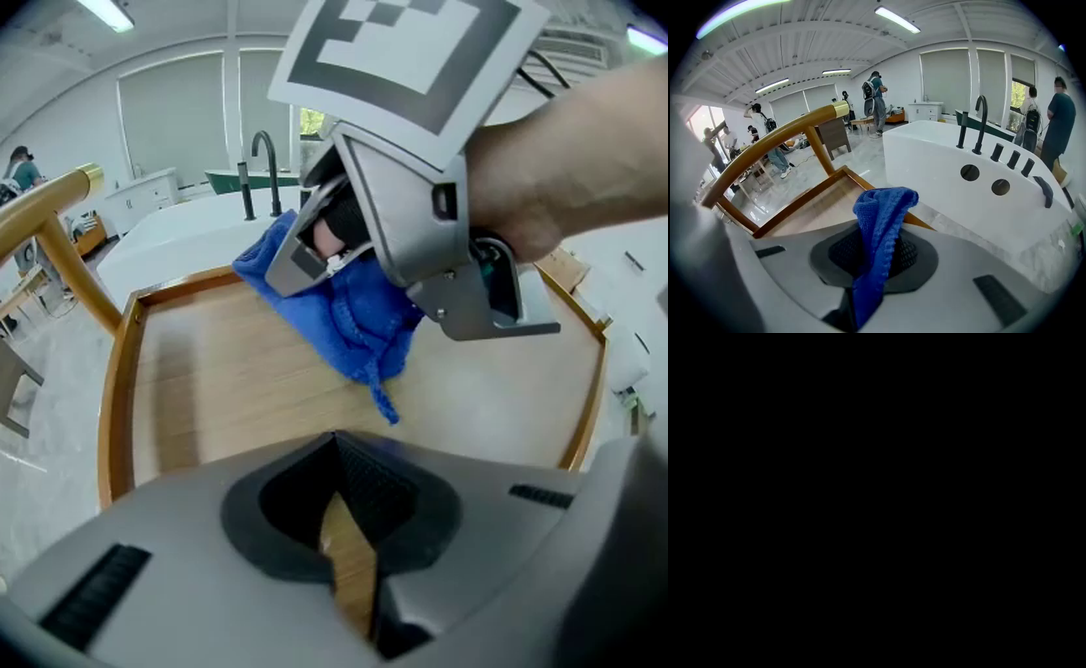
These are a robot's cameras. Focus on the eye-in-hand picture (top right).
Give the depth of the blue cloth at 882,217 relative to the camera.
7.6 cm from the camera.
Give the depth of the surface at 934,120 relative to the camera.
248.0 cm from the camera.
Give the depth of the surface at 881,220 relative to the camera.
7.5 cm from the camera.
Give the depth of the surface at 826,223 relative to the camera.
12.9 cm from the camera.
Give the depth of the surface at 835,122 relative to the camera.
158.0 cm from the camera.
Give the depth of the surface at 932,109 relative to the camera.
235.1 cm from the camera.
